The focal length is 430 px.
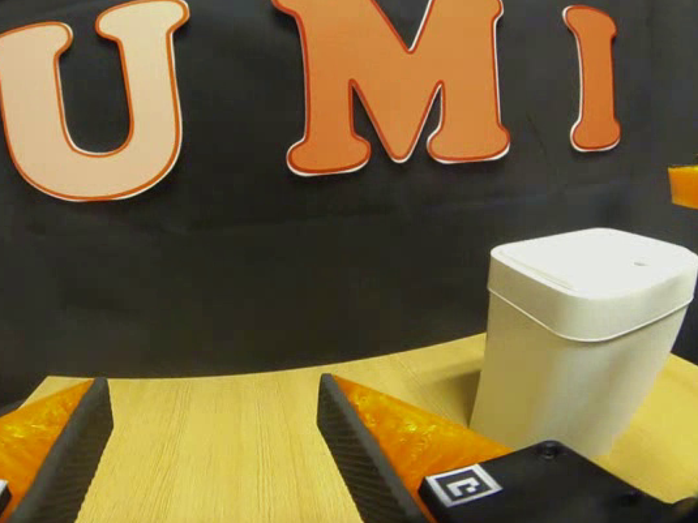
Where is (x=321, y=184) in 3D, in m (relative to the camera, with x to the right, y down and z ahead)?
(-0.020, -0.065, 0.310)

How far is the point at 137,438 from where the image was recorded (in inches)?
11.03

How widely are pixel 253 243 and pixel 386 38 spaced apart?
0.677 feet

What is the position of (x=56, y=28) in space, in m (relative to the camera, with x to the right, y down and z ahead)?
(-0.206, -0.198, 0.206)

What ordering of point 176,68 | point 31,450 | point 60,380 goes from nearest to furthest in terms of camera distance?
point 31,450 → point 176,68 → point 60,380

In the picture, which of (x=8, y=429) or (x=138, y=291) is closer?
(x=8, y=429)

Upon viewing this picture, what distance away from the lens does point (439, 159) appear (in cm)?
32.1

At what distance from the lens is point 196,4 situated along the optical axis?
227 mm

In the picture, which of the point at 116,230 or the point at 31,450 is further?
the point at 116,230

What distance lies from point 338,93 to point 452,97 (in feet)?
0.306

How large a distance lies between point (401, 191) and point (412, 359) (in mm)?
191

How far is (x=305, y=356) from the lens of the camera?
38.9 cm

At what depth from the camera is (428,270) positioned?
1.208 feet

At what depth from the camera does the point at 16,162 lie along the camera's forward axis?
0.244 m

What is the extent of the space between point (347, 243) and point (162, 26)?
23.7cm

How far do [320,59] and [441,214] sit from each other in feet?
0.560

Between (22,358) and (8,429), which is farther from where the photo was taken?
(22,358)

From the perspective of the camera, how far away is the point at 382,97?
28.8 centimetres

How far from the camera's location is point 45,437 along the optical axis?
0.275 feet

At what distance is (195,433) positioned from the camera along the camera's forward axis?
29.7 centimetres

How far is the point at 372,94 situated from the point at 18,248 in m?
0.325

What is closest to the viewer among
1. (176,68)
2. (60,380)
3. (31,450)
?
(31,450)

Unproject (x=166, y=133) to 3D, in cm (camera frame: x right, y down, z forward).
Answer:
(-12.8, -10.4, 26.4)
